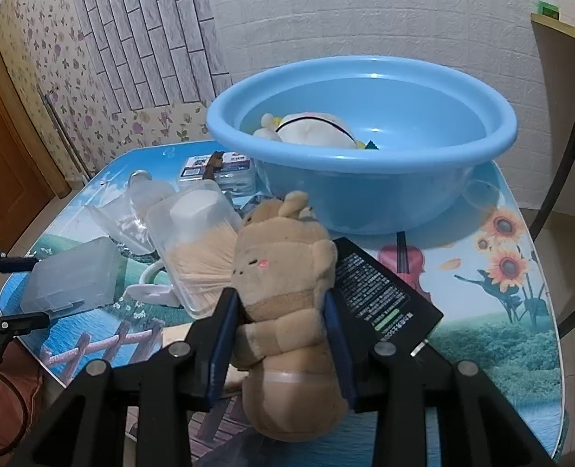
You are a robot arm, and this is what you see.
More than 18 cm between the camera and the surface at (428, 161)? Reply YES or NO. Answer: NO.
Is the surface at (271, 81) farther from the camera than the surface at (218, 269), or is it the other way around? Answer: surface at (271, 81)
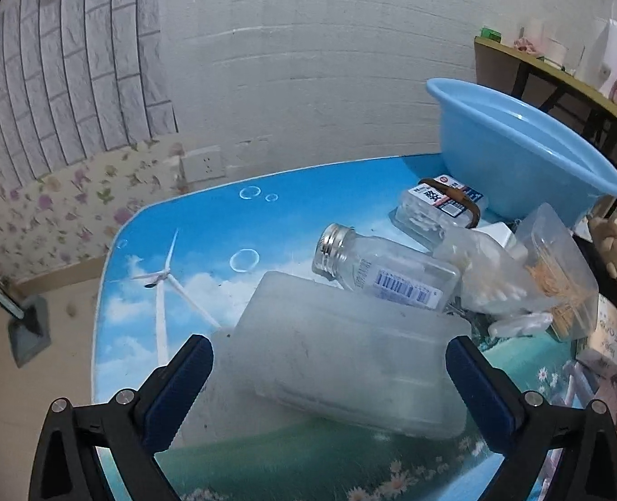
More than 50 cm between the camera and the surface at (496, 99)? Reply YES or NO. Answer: NO.
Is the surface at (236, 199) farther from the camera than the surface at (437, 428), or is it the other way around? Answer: surface at (236, 199)
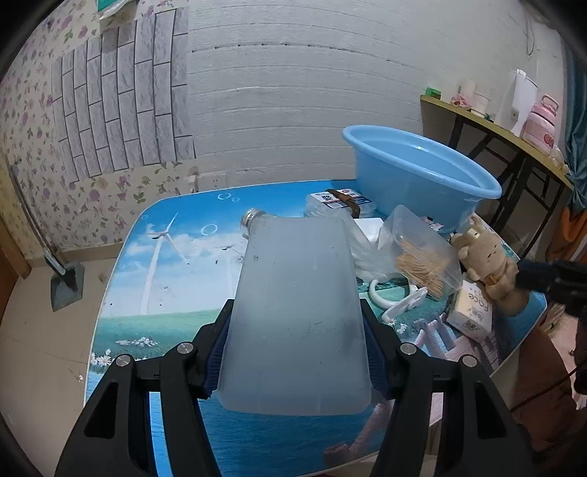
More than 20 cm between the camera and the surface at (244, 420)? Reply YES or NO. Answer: NO.
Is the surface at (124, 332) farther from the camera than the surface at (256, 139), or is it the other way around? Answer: surface at (256, 139)
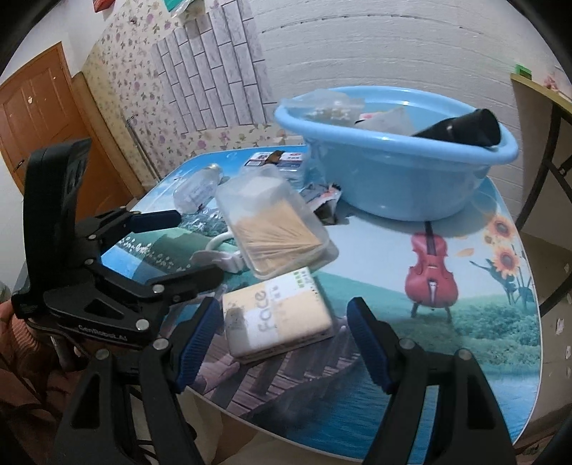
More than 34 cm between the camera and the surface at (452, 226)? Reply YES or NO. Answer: NO.
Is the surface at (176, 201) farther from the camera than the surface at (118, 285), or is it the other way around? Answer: surface at (176, 201)
